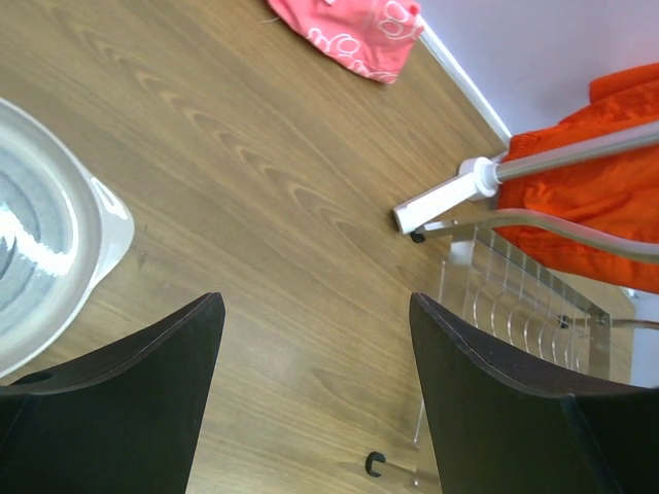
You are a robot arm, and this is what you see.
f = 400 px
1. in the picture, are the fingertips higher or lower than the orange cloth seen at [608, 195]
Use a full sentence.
The fingertips are lower in the picture.
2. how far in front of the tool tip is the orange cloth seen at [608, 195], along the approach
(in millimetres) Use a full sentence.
Looking down the gripper's axis, the fingertips are behind the orange cloth seen at [608, 195] by 255 mm.
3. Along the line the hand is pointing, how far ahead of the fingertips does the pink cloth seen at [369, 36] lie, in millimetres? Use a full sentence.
Measured along the approach axis, the fingertips are short of the pink cloth seen at [369, 36] by 363 mm.
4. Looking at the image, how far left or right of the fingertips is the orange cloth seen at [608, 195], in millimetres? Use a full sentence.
The TCP must translate sideways to align with the orange cloth seen at [608, 195], by 317 mm to the right.
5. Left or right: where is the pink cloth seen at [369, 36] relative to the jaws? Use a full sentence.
To center on the pink cloth seen at [369, 36], the arm must translate right.
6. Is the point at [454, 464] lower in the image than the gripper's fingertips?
Yes.
